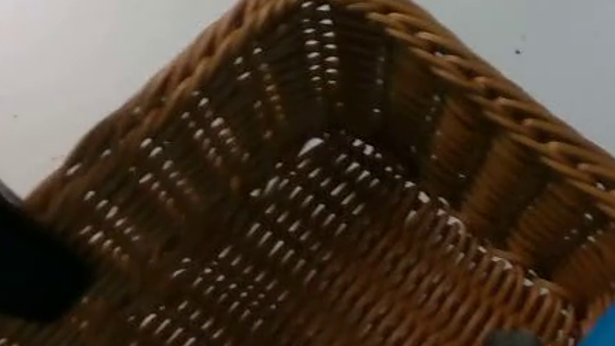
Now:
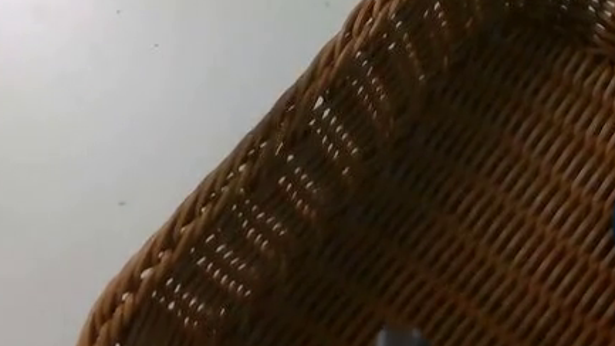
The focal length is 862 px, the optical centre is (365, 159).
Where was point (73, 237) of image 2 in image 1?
out of view
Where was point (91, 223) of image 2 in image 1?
out of view
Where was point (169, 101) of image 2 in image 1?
hidden
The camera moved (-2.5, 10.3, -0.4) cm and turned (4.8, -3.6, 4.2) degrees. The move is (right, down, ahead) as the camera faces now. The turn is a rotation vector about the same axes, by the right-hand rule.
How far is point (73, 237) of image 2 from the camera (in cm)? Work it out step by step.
Match in image 1: out of view, so can't triangulate
Depth ≈ 40.4 cm
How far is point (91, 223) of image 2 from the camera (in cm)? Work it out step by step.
Match in image 1: out of view, so can't triangulate
Depth ≈ 40.6 cm
